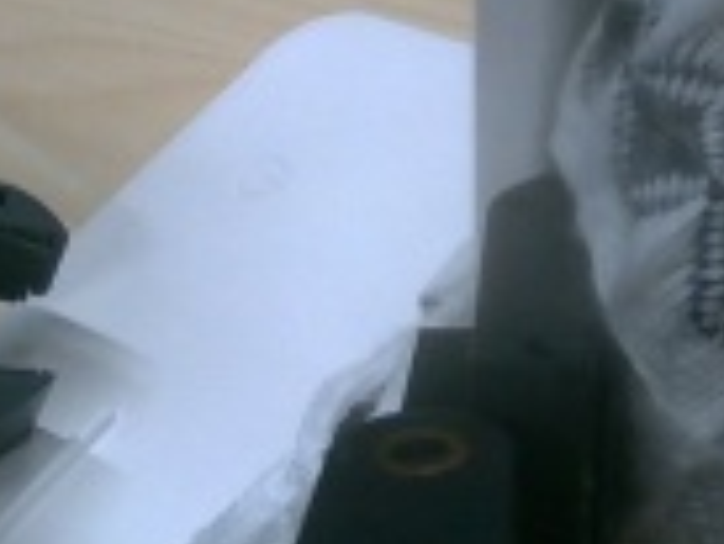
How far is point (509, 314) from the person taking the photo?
0.271 ft

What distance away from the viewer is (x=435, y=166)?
0.652ft

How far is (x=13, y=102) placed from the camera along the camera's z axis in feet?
0.90

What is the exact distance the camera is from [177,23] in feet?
0.90

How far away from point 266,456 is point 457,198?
0.05 metres

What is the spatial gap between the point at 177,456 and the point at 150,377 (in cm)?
1.7

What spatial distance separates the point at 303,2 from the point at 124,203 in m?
0.07

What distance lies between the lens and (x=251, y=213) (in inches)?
8.19

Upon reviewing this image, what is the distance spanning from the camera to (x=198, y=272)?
203 mm

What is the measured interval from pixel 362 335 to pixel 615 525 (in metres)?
0.10

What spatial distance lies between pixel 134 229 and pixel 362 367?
0.204 ft

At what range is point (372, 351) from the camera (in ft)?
0.58

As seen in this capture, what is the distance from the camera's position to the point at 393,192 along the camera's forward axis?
0.20m

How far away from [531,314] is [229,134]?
149 mm

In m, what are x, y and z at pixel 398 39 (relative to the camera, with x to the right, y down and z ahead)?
(0.008, -0.045, 0.224)

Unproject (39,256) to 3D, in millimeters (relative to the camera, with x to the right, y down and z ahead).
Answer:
(-49, -3, 189)

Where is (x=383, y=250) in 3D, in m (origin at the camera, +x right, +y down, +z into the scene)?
(0.004, -0.004, 0.191)

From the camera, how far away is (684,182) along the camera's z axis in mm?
80
